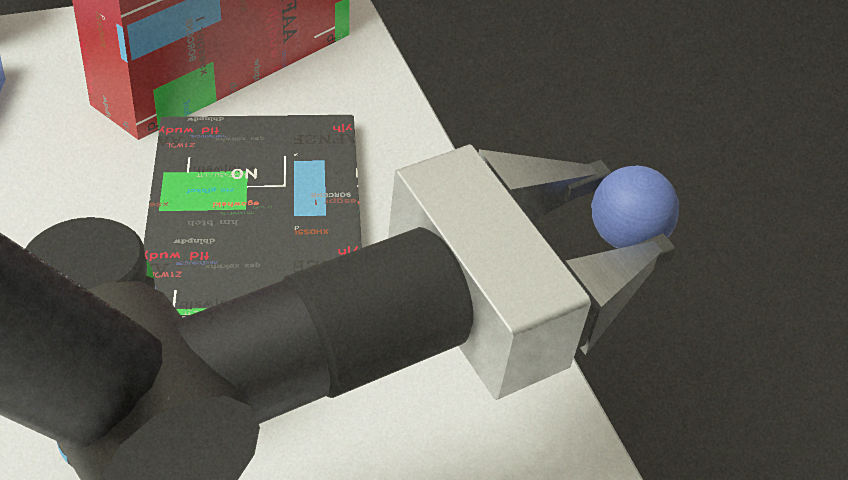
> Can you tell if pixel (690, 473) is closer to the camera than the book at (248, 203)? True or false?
false
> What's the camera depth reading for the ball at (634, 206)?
Around 547 millimetres.
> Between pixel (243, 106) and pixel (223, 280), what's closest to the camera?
Pixel (223, 280) is nearer.
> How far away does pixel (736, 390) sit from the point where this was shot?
Somewhere near 1871 millimetres.
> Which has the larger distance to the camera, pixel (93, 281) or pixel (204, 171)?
Probably pixel (204, 171).
